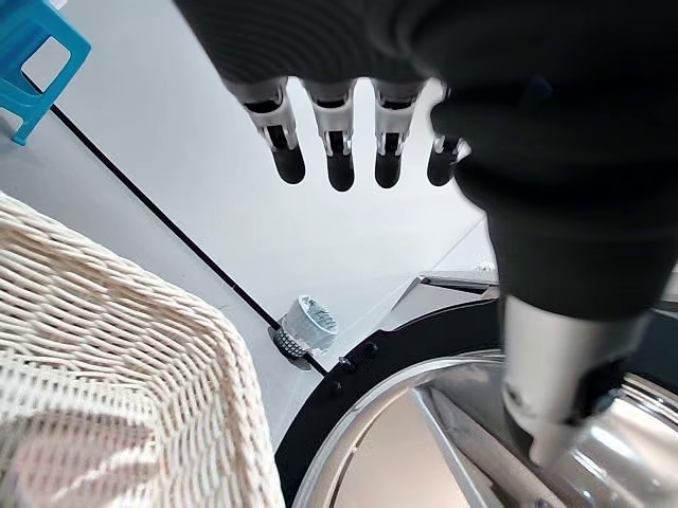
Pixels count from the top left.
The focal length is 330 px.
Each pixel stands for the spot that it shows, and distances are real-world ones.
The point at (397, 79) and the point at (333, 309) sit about 145.7 cm from each other.
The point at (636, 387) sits 21.7 cm from the camera.
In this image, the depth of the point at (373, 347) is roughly 30.7 cm.
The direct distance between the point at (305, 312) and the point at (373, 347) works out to 102.1 cm.
